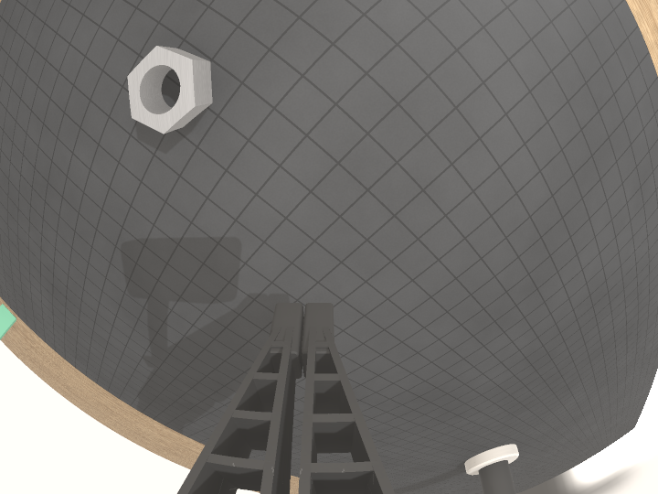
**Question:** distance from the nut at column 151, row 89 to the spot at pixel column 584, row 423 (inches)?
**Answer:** 27.9

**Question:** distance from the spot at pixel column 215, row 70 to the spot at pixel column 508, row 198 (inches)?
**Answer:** 5.8

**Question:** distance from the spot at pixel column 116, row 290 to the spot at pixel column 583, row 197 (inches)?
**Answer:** 12.0

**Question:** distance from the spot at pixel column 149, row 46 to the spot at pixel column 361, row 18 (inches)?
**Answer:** 3.7

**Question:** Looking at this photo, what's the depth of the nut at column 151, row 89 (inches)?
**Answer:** 3.7

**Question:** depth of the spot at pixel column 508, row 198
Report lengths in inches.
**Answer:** 4.9

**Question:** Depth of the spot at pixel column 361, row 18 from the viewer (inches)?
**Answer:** 3.5

